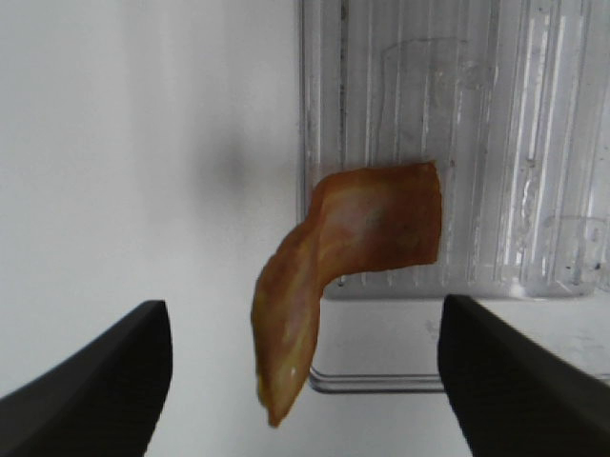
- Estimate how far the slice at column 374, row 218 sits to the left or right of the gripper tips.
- Right by 0.029 metres
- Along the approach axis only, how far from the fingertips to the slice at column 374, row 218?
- Roughly 0.072 metres
